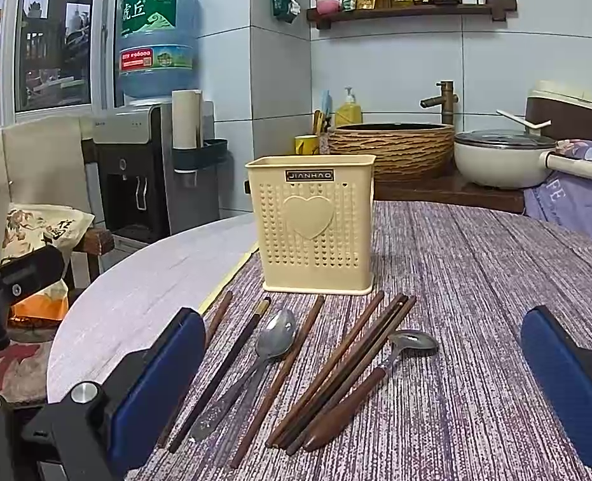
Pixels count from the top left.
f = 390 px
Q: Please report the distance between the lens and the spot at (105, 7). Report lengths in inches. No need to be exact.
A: 44 in.
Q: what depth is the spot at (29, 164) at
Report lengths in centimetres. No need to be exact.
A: About 99 cm.
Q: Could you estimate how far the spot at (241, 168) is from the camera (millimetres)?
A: Roughly 1246 mm from the viewpoint.
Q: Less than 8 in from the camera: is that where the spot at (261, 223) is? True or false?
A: false
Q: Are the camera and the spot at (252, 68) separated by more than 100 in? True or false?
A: false
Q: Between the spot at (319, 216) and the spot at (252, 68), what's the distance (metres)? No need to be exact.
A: Straight line: 0.88 m.
